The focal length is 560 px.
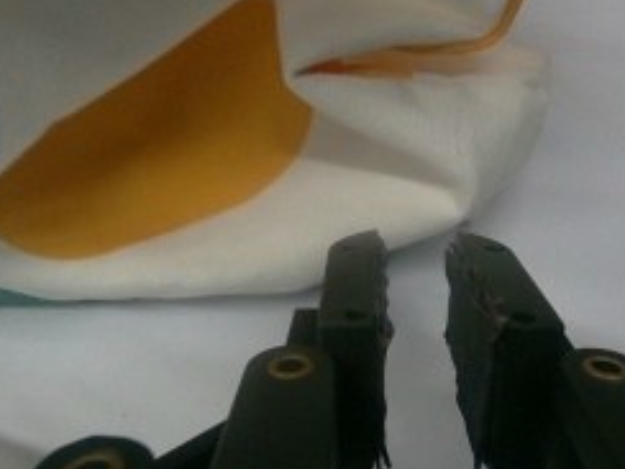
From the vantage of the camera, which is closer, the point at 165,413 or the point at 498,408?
the point at 498,408

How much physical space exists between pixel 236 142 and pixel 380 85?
4.6 centimetres

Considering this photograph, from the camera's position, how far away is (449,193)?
14.3 cm

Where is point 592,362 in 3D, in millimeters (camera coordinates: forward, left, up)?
(69, -37, -17)

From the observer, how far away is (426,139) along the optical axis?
0.135m

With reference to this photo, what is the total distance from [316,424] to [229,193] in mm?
107

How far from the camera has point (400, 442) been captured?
136 mm

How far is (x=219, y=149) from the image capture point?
6.20 inches

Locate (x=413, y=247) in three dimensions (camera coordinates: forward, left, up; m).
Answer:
(0.170, -0.032, -0.004)

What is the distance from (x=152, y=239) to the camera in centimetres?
16.2

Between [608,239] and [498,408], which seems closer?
[498,408]

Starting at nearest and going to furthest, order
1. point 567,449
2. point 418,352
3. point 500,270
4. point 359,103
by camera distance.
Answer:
point 567,449
point 500,270
point 359,103
point 418,352

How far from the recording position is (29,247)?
15.8 cm

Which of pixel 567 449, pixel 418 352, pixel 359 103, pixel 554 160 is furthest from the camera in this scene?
pixel 554 160

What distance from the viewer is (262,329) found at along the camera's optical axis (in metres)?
0.161

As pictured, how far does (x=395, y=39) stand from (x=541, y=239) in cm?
7.9

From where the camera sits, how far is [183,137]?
0.154m

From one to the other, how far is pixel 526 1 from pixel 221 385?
0.209m

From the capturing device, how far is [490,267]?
8.9cm

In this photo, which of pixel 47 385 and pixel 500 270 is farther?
pixel 47 385

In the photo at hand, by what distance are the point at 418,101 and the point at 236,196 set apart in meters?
0.058

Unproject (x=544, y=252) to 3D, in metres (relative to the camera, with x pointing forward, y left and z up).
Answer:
(0.162, -0.070, -0.005)

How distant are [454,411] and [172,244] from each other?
8.9cm
